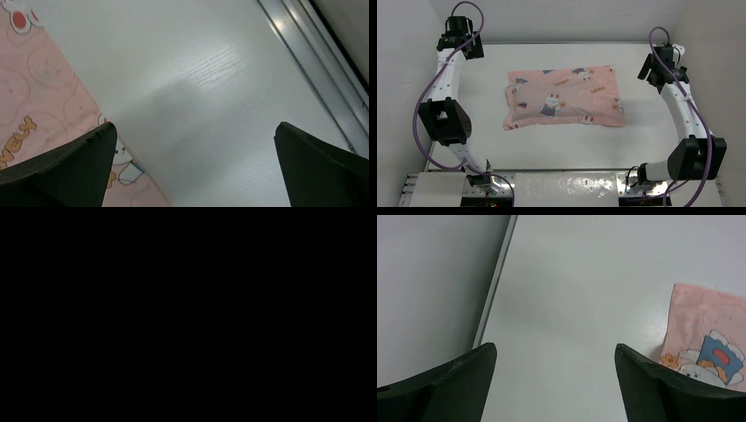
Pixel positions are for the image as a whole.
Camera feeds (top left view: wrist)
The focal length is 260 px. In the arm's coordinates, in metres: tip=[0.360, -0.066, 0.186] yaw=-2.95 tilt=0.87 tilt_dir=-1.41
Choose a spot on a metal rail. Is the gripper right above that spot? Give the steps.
Metal rail: pixel (302, 11)
Going straight down, the gripper lands at: (191, 108)
Error right in the image ≈ 0.157 m
Error up in the image ≈ 0.133 m
Image right, in the arm's axes = (cos(yaw), sin(yaw)) = (cos(-2.95), sin(-2.95)) = (-0.982, -0.190)
Image up, in the arm's axes = (-sin(yaw), cos(yaw)) = (0.190, -0.982)
Move = error right × image right + error up × image up = 0.157 × (-0.982, -0.190) + 0.133 × (0.190, -0.982) = (-0.129, -0.160) m
Target = tip + move = (0.360, -0.066) + (-0.129, -0.160) = (0.231, -0.226) m
Length of the move = √((-0.129)² + (-0.160)²) = 0.206 m
Lined up (within 0.02 m)? 0.206 ≥ 0.02, so no
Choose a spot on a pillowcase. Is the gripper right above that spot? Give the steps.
Pillowcase: pixel (27, 98)
Going straight down, the gripper lands at: (191, 108)
Error right in the image ≈ -0.214 m
Error up in the image ≈ 0.016 m
Image right, in the arm's axes = (cos(yaw), sin(yaw)) = (cos(-2.95), sin(-2.95)) = (-0.982, -0.190)
Image up, in the arm's axes = (-sin(yaw), cos(yaw)) = (0.190, -0.982)
Move = error right × image right + error up × image up = -0.214 × (-0.982, -0.190) + 0.016 × (0.190, -0.982) = (0.213, 0.025) m
Target = tip + move = (0.360, -0.066) + (0.213, 0.025) = (0.573, -0.041) m
Length of the move = √(0.213² + 0.025²) = 0.214 m
Lined up (within 0.02 m)? 0.214 ≥ 0.02, so no
